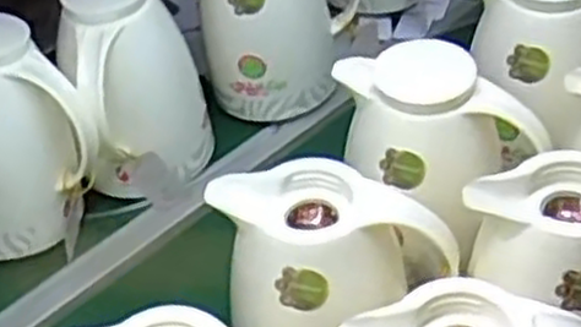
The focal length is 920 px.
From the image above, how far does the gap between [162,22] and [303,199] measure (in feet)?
1.044

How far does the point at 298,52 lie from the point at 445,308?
49.6 cm

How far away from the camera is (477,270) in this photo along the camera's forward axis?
0.740 m

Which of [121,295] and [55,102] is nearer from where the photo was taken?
[55,102]

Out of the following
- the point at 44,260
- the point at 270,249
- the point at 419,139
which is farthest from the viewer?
the point at 44,260

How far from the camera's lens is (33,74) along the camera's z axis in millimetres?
840

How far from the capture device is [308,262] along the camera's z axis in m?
0.675

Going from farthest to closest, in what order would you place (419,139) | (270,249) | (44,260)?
(44,260)
(419,139)
(270,249)

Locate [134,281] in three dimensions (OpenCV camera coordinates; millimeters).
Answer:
(-163, 123, 959)

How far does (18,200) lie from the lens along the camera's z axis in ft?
2.921

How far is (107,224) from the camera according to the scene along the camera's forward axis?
0.990 meters

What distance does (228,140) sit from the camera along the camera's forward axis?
1.065 m

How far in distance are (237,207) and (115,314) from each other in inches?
13.75

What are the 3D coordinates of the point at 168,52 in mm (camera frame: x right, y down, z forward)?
(-126, -115, 955)

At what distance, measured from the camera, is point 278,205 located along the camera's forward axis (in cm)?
71.1

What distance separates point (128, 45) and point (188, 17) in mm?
433

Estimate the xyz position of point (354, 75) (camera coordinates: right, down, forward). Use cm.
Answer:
(5.5, -7.6, 79.4)

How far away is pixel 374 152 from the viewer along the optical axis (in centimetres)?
80.2

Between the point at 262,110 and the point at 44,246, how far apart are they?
0.306m

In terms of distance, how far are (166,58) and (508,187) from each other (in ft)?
1.349

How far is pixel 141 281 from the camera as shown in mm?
960

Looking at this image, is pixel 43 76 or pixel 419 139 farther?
pixel 43 76

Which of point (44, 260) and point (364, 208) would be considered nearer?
point (364, 208)
